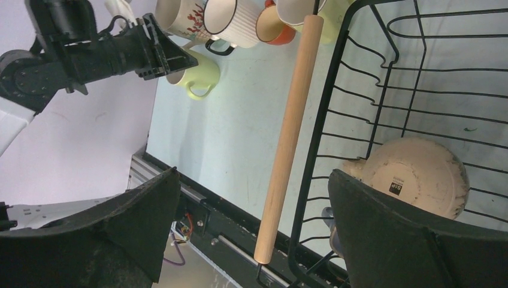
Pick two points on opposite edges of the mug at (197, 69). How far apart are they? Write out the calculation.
Real size ≈ 8.6 cm
Opposite edges: (185, 89), (206, 57)
Size in pixels = sqrt((206 - 185)^2 + (89 - 57)^2) = 38 px
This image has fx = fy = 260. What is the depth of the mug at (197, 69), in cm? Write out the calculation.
Depth = focal length * real size / size in pixels = 260 * 8.6 / 38 = 58.8 cm
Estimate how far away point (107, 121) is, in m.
0.772
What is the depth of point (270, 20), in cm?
46.1
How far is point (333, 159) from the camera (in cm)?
42.6
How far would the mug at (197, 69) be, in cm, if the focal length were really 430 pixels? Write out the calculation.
Depth = focal length * real size / size in pixels = 430 * 8.6 / 38 = 97.3 cm
